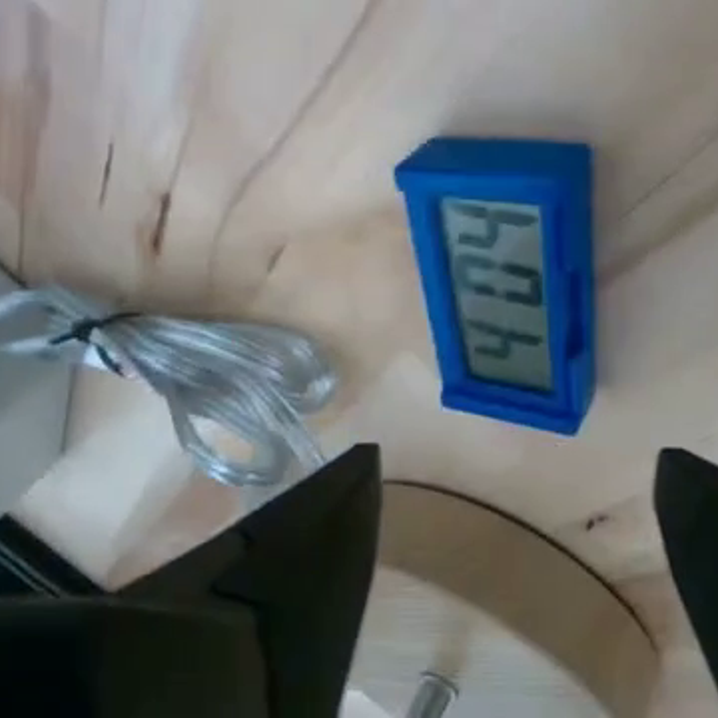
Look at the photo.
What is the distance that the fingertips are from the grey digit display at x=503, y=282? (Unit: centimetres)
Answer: 3.9 centimetres
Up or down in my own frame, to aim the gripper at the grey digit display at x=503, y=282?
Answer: up
